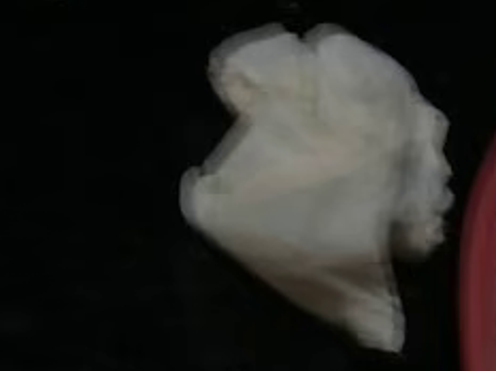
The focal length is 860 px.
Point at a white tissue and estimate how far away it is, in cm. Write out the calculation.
Pixel: (326, 173)
Edge pixels: (224, 139), (441, 220)
Apparent span = √((441 − 224)² + (220 − 139)²) = 232 px
True span ≈ 4.3 cm
Depth = focal length × true span ÷ apparent span = 860 × 4.3 ÷ 232 = 15.9 cm
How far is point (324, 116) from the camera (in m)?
0.156
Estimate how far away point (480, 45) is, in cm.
22.0
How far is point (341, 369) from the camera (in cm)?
14.7
